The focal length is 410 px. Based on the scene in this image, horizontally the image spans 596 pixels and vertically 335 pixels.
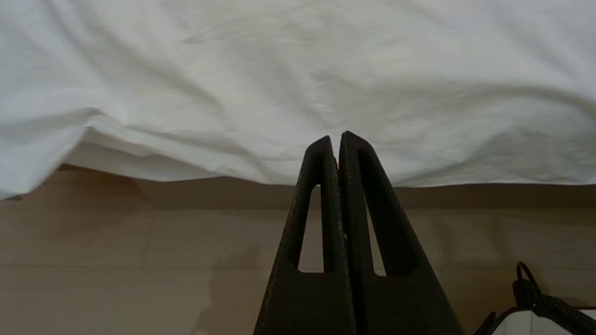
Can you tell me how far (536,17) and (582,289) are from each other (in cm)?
61.6

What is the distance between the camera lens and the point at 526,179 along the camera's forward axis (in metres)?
0.429

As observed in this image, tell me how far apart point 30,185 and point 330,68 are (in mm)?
316

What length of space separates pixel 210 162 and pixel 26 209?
724mm

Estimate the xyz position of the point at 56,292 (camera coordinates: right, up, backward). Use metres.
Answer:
(-0.467, -0.241, -0.795)

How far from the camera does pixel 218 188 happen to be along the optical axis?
799mm

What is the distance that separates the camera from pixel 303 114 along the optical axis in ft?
1.271

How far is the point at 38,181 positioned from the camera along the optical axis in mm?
407

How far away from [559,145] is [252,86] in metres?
0.296

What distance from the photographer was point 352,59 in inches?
14.24

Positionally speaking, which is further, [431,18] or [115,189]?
[115,189]

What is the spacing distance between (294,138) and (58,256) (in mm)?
692

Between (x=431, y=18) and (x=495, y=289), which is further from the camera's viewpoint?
(x=495, y=289)

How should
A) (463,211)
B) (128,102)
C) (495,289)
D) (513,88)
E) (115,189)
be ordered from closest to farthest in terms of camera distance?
(513,88) < (128,102) < (495,289) < (463,211) < (115,189)

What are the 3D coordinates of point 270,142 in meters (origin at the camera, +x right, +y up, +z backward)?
(-0.026, 0.023, -0.383)

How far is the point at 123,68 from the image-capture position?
38.6 centimetres

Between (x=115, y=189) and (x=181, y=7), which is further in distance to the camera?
(x=115, y=189)

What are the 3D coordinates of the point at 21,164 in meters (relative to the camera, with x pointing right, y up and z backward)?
(-0.286, 0.003, -0.425)

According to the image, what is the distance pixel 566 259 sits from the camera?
763 mm

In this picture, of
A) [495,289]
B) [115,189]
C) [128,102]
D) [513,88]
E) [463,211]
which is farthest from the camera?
[115,189]

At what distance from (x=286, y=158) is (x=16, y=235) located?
0.776m

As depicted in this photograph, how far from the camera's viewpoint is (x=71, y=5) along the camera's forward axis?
37.9cm

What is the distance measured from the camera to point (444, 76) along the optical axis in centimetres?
35.3
